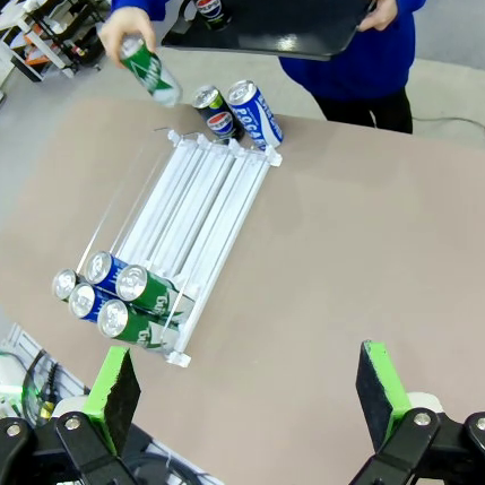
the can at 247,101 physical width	2.0 inches
